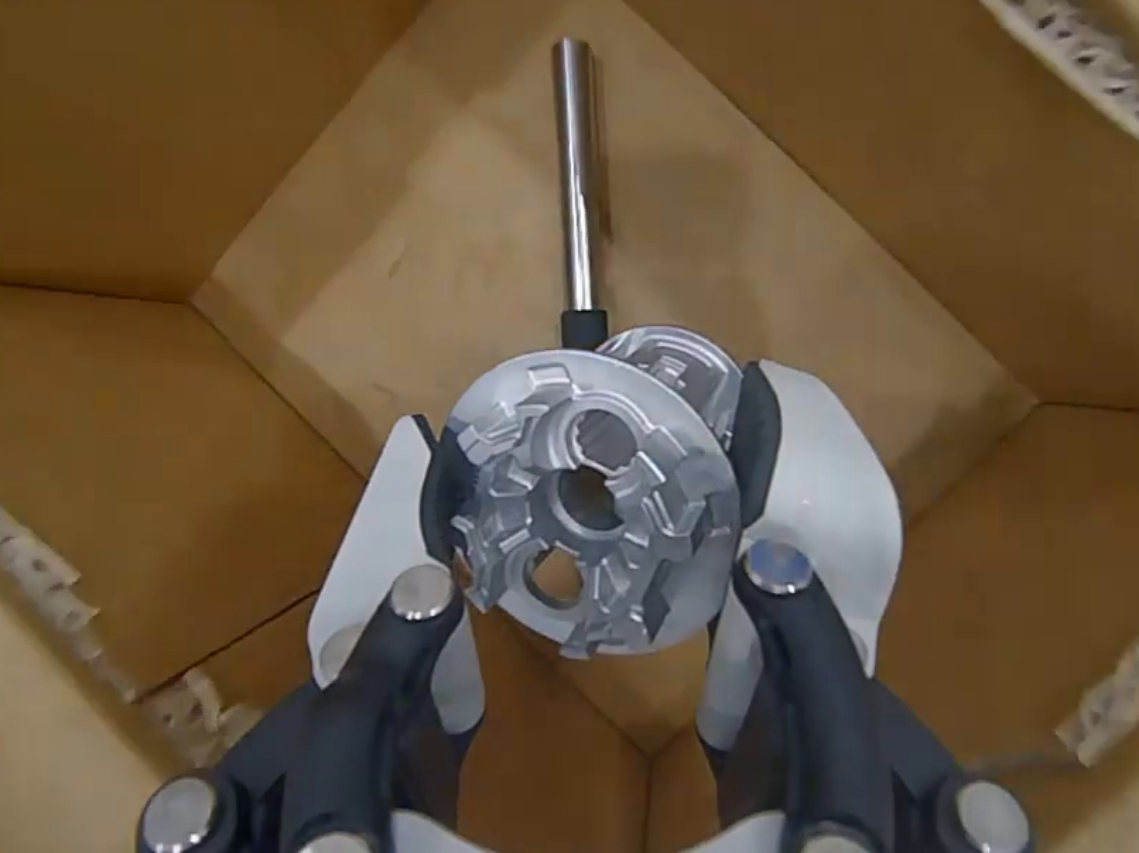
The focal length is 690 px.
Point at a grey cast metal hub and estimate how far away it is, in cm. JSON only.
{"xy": [597, 459], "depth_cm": 11.1}
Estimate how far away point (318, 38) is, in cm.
24.6
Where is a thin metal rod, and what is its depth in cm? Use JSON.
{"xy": [571, 61], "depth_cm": 26.5}
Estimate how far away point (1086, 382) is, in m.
0.22
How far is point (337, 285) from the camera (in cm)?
29.3
